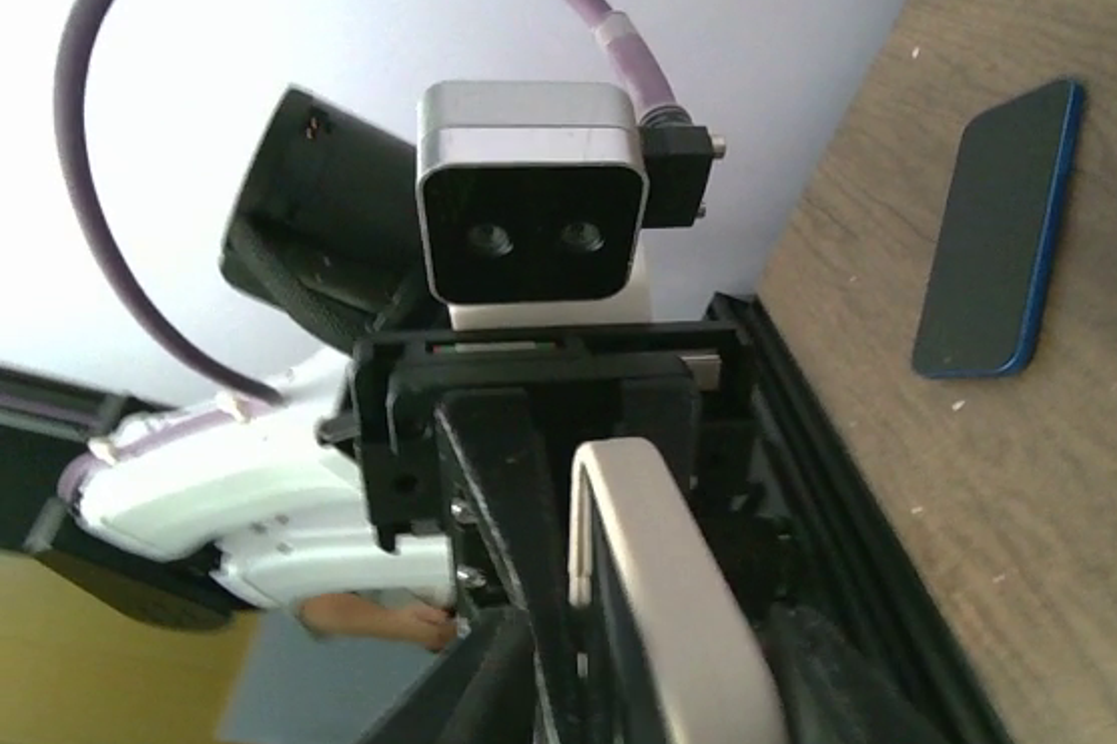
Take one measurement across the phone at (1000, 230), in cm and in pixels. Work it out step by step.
True size ≈ 14.6 cm
Endpoints: (968, 375), (1031, 91)
Size in the image = sqrt((1031 - 968)^2 + (375 - 91)^2) = 291 px
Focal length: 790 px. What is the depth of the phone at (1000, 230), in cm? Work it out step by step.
Depth = focal length * true size / size in the image = 790 * 14.6 / 291 = 39.6 cm
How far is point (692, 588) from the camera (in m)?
0.088
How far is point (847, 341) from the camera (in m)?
0.488
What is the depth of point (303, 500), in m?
0.372
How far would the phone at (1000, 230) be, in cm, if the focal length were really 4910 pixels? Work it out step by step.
Depth = focal length * true size / size in the image = 4910 * 14.6 / 291 = 246.3 cm
